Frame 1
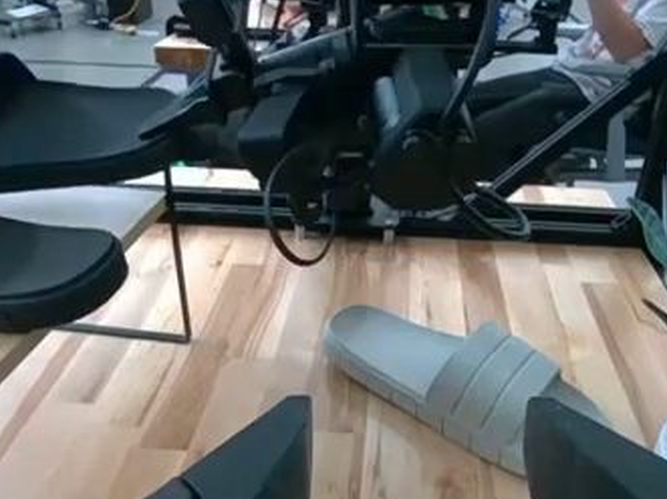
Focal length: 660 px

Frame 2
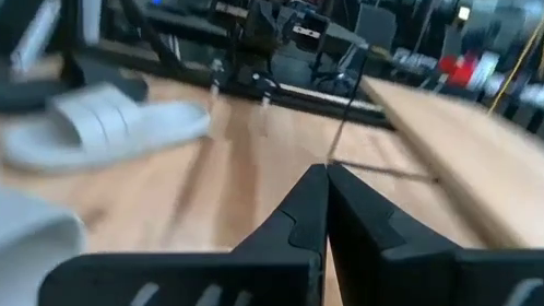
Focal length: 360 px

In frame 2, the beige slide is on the left.
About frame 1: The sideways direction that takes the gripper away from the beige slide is left.
